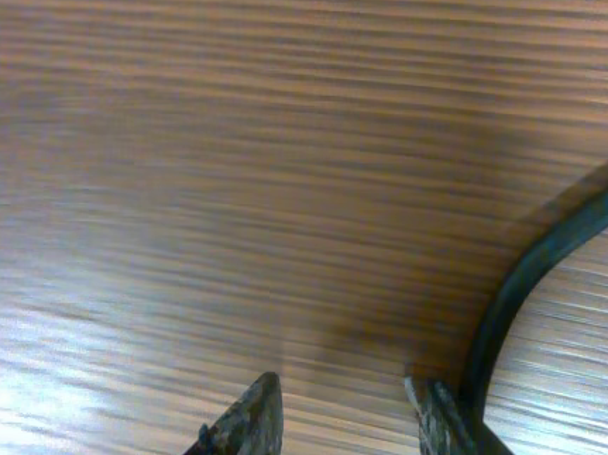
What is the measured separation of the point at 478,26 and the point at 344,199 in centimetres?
4.2

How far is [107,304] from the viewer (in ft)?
0.378

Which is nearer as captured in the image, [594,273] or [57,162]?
[594,273]

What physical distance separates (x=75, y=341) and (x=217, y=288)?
42 millimetres

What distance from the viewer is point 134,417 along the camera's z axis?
11.8 centimetres

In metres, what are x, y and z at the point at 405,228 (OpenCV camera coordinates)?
(0.021, 0.000, 0.093)

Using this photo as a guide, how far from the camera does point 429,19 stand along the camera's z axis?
86 millimetres

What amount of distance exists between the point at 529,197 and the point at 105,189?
0.306ft

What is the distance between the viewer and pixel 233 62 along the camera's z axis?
9.8 centimetres

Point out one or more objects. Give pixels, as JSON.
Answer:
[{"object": "black cable", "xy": [572, 226]}]

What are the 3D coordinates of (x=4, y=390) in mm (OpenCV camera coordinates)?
(-77, 43, 128)

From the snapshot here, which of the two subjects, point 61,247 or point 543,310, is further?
point 61,247

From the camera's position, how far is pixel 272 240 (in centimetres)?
10.1

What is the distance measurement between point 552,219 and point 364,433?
0.061 m

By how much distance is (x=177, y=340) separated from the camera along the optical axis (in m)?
0.111

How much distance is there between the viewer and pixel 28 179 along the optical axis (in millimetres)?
117

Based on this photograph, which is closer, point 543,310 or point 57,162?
point 543,310

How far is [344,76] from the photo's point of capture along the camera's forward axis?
0.302ft
